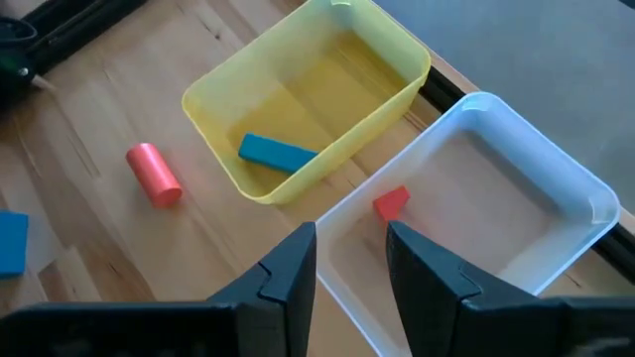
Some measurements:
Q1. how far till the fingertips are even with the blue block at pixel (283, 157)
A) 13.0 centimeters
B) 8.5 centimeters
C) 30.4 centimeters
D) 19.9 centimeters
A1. D

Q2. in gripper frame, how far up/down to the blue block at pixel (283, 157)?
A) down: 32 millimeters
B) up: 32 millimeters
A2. A

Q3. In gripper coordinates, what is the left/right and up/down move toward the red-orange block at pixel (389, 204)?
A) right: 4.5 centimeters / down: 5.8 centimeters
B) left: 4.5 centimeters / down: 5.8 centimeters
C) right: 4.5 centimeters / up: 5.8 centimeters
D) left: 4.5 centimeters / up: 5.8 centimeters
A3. A

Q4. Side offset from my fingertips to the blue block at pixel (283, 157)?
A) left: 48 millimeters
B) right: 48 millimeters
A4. A

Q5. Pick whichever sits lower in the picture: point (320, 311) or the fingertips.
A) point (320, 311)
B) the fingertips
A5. A

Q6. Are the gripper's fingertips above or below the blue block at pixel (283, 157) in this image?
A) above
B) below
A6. B

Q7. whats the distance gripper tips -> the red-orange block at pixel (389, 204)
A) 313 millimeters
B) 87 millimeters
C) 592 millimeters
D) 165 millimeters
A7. D

